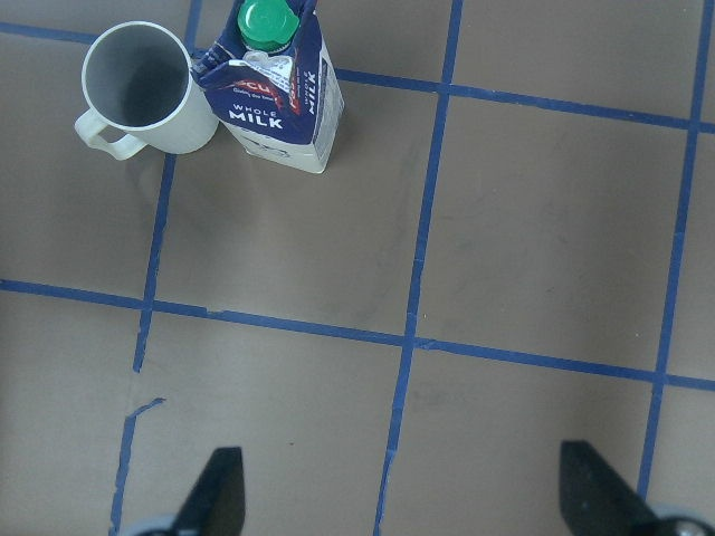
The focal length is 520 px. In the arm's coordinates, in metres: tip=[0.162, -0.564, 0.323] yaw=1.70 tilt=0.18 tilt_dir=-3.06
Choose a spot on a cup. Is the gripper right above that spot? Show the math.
Cup: at (140, 89)
Going straight down, the gripper lands at: (372, 352)
Error right in the image ~ -0.201 m
Error up in the image ~ 0.241 m
Image right, in the arm's axes = (cos(yaw), sin(yaw)) = (cos(1.70), sin(1.70)) = (-0.129, 0.992)
Image up, in the arm's axes = (-sin(yaw), cos(yaw)) = (-0.992, -0.129)
Move = error right * image right + error up * image up = -0.201 * (-0.129, 0.992) + 0.241 * (-0.992, -0.129) = (-0.213, -0.230) m
Target = tip + move = (0.162, -0.564) + (-0.213, -0.230) = (-0.051, -0.794) m
Length of the move = sqrt((-0.213)**2 + (-0.230)**2) = 0.313 m
Lined up (within 0.02 m)? 0.313 >= 0.02, so no
